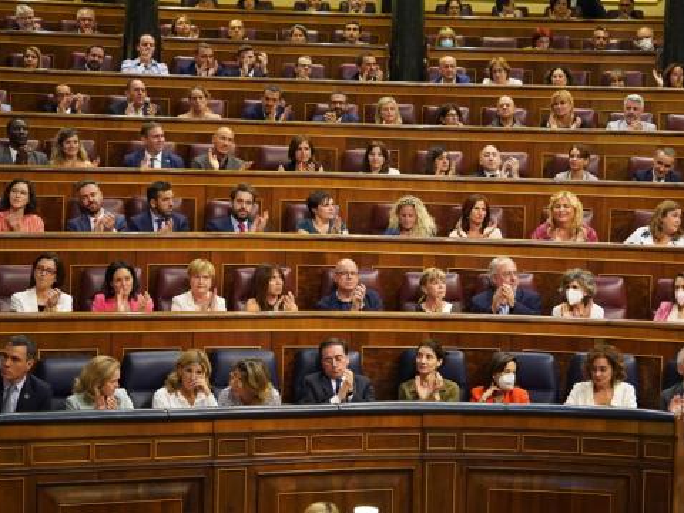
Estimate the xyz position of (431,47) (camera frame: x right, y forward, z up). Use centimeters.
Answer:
(59, 2256, 139)

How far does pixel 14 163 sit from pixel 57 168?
2.75 ft

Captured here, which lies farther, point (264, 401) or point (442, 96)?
point (442, 96)

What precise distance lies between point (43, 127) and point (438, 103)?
3076 mm

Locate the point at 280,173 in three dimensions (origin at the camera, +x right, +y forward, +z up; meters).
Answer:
(-0.30, 16.13, 0.40)

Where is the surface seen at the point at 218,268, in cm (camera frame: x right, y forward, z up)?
(-53, 1449, -5)

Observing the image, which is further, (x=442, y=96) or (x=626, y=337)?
(x=442, y=96)

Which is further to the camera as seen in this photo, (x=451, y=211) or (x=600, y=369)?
(x=451, y=211)

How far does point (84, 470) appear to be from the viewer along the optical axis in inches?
383

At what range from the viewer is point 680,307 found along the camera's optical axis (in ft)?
44.6

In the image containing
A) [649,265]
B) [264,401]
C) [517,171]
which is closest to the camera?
[264,401]

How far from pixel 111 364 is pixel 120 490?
59.7 inches

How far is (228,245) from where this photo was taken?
14.5 m

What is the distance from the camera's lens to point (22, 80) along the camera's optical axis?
19.4m

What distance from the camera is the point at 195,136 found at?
17.8m

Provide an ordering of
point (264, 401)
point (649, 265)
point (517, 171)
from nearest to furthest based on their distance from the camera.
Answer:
point (264, 401) < point (649, 265) < point (517, 171)

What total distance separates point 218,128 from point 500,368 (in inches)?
213

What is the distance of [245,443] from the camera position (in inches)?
395

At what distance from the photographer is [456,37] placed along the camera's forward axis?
2372 cm

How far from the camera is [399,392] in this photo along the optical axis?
12.5m

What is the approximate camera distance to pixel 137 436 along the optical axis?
985 centimetres

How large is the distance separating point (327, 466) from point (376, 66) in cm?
1081

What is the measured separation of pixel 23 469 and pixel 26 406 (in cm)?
200
